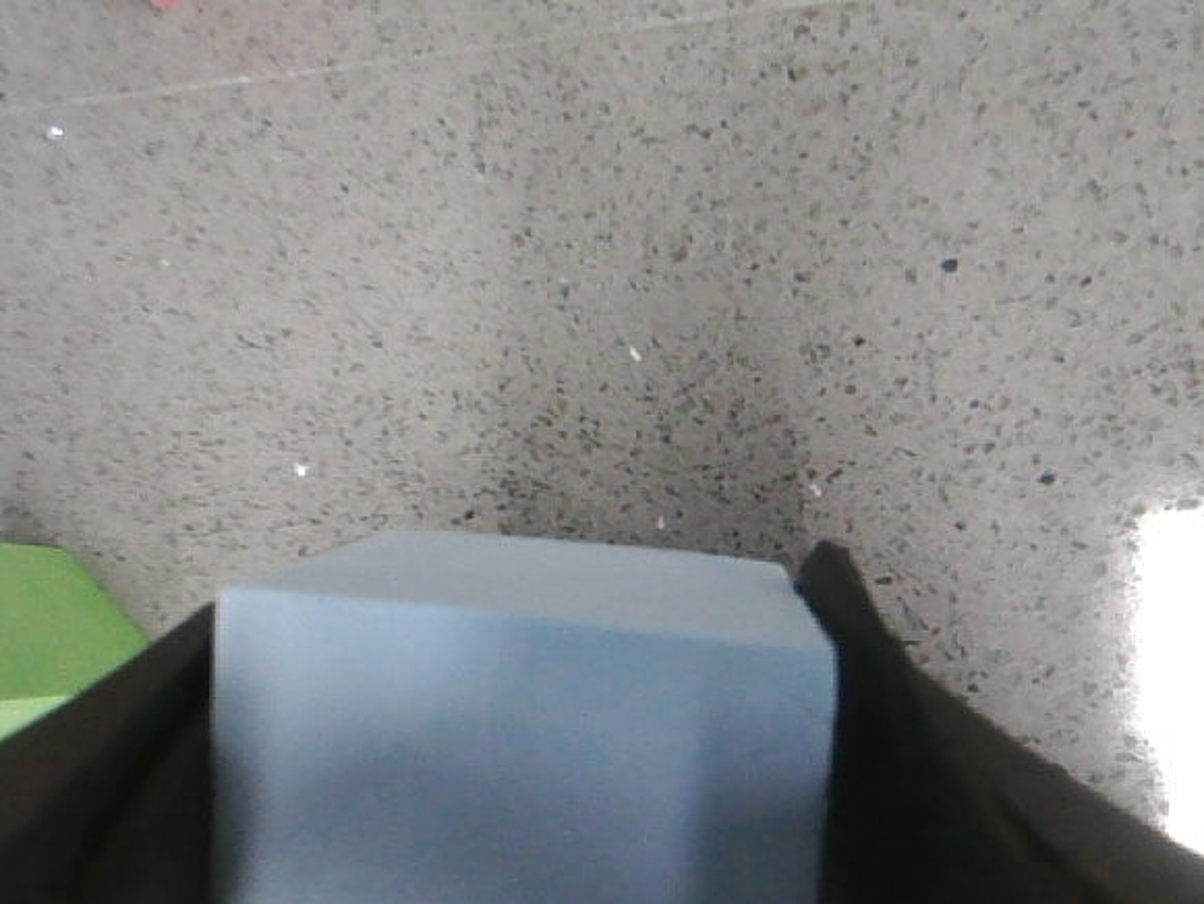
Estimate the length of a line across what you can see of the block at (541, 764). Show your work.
Actual size ≈ 5.5 cm
Edges: (216, 764), (827, 764)
Size in the image = 827 − 216 = 611 px
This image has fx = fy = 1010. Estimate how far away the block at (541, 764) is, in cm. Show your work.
Distance = focal length × actual size ÷ size in the image = 1010 × 5.5 ÷ 611 = 9.1 cm
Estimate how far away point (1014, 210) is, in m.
0.21
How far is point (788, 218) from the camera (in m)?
0.23
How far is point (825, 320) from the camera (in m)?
0.22
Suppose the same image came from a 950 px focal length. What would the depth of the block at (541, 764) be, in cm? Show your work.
Distance = focal length × actual size ÷ size in the image = 950 × 5.5 ÷ 611 = 8.6 cm
